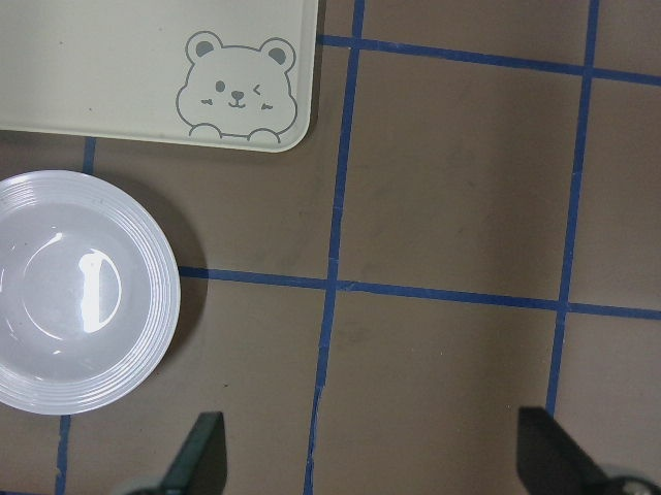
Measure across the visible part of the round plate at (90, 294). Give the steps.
Physical span ≈ 21.8 cm
Opposite edges: (90, 176), (90, 408)
Apparent span = 408 - 176 = 232 px
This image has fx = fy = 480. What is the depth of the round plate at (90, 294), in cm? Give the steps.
Depth = focal length * physical span / apparent span = 480 * 21.8 / 232 = 45.1 cm
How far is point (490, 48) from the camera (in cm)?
48.0
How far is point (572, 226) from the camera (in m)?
0.492
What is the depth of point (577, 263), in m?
0.494
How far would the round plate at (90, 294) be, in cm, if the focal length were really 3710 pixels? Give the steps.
Depth = focal length * physical span / apparent span = 3710 * 21.8 / 232 = 348.6 cm
